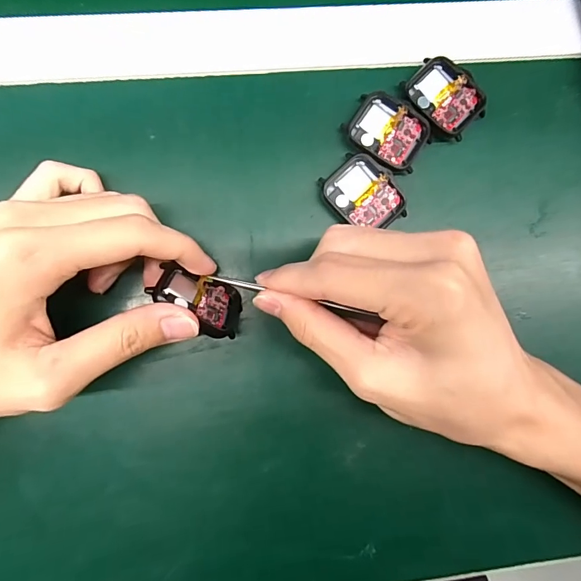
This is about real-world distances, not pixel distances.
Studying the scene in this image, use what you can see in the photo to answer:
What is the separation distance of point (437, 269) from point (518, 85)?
0.567ft

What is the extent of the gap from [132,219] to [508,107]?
233 mm

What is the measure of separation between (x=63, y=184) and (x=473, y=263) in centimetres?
20.5

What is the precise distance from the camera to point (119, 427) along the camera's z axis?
225mm

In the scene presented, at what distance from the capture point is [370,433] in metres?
0.23

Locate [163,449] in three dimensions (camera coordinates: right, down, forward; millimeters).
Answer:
(-70, 86, 227)

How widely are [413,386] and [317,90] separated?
0.577 ft

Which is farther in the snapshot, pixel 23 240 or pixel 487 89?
pixel 487 89

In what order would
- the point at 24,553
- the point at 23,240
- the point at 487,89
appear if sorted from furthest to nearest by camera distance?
the point at 487,89 → the point at 24,553 → the point at 23,240

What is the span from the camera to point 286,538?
0.23m

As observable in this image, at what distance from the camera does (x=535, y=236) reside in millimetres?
247

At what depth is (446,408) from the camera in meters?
0.18

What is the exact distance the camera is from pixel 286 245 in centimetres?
23.2

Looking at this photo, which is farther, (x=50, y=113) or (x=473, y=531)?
(x=473, y=531)

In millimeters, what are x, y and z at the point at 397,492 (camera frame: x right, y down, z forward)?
(60, 113, 238)

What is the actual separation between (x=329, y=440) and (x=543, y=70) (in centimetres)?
26.3

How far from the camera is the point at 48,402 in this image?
16.9cm

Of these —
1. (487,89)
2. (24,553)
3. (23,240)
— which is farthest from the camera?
(487,89)

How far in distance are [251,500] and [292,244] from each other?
143mm

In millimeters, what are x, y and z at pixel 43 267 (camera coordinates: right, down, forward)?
(-96, -9, 156)

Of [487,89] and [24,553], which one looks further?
[487,89]

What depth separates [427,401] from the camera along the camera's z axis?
7.02 inches

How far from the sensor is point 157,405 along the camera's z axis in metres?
0.23
